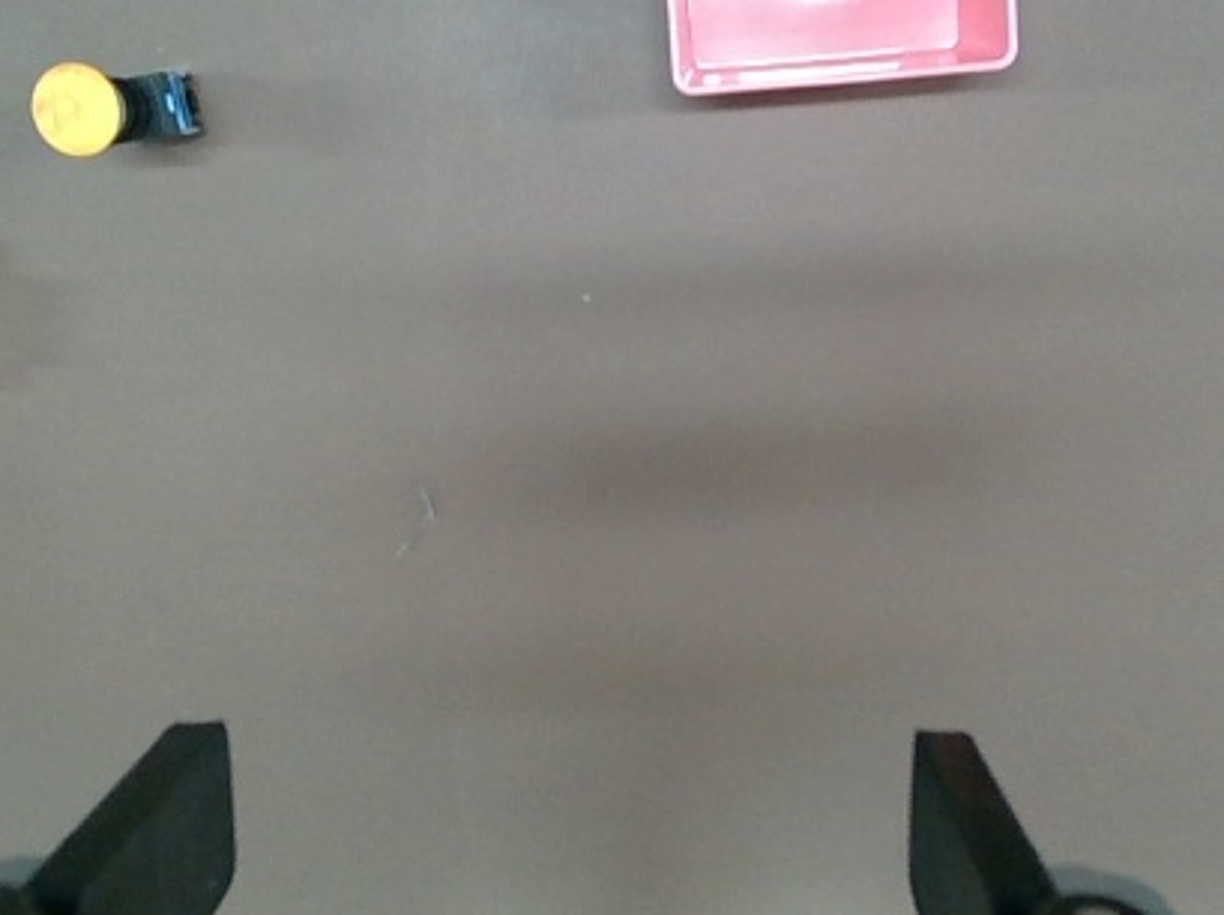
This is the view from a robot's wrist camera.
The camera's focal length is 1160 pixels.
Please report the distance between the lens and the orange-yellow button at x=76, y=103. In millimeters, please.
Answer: around 485 mm
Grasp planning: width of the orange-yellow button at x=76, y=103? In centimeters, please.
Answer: around 4 cm
